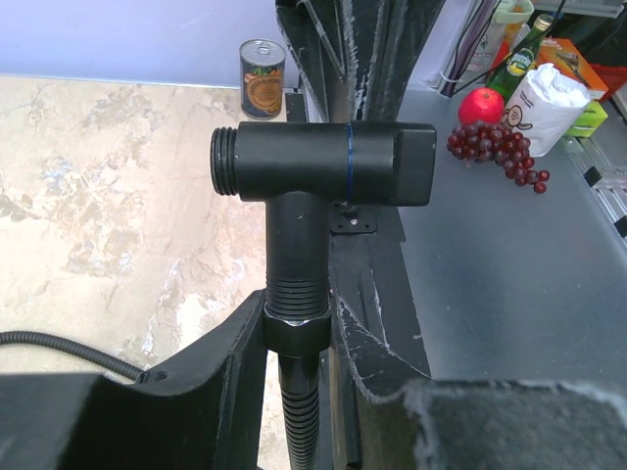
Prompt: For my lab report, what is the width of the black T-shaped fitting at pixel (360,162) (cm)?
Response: 2.1cm

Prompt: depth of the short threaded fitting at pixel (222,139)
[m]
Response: 0.107m

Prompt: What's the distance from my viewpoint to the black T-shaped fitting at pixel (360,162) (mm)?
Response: 108mm

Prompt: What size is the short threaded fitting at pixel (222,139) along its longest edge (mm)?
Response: 19mm

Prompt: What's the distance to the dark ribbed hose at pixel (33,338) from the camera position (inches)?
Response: 16.5in

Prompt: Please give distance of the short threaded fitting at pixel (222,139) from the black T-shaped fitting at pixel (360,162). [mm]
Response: 39mm

